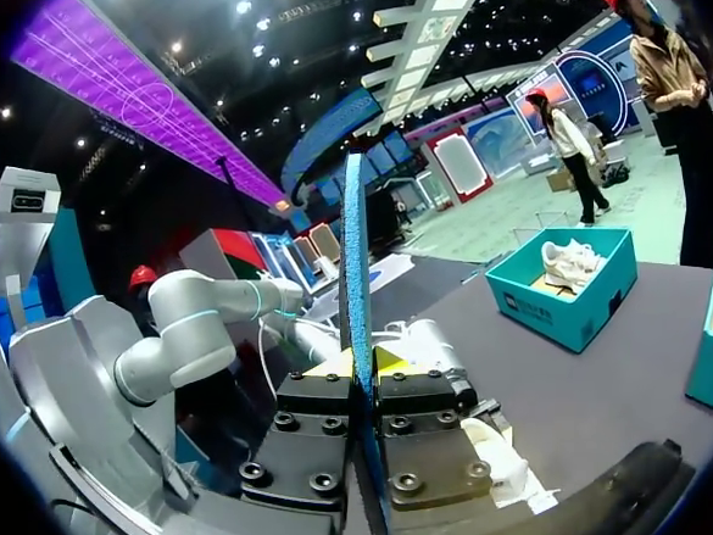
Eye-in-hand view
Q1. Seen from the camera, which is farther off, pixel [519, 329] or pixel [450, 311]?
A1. pixel [450, 311]

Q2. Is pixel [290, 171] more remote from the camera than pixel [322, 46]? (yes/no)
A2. yes

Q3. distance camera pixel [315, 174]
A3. approx. 7.52 m

